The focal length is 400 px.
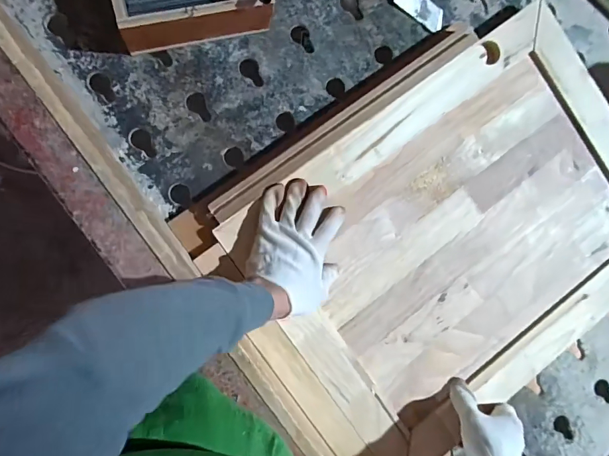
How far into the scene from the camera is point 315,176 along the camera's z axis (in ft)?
1.717

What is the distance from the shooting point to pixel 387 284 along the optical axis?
559 mm

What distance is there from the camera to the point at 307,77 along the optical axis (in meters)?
0.550

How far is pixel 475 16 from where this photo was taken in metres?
0.598

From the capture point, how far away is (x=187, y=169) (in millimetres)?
519

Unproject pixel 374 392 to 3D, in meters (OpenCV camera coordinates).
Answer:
(0.093, 0.223, 0.550)

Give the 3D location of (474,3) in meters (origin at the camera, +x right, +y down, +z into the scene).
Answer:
(0.247, -0.329, 0.595)

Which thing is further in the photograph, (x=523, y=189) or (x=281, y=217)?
(x=523, y=189)

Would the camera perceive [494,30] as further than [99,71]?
Yes

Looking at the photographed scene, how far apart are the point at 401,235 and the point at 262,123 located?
0.246 metres

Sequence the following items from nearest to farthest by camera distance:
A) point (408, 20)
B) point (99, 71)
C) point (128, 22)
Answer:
point (128, 22) < point (99, 71) < point (408, 20)

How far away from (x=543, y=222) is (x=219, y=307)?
49.8cm

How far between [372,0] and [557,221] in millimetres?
414

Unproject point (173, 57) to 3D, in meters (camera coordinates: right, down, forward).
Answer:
(-0.173, -0.225, 0.507)

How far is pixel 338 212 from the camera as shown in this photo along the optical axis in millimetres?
523

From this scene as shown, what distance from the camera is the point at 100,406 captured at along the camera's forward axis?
187 millimetres

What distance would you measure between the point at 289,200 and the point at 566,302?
0.439 meters

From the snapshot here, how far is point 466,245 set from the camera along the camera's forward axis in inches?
23.06

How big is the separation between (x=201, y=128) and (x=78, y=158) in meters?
0.180

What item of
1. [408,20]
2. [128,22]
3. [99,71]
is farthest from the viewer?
[408,20]

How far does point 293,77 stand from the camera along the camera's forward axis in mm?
546

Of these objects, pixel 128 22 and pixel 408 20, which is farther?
pixel 408 20

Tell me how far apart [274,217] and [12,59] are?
12.37 inches
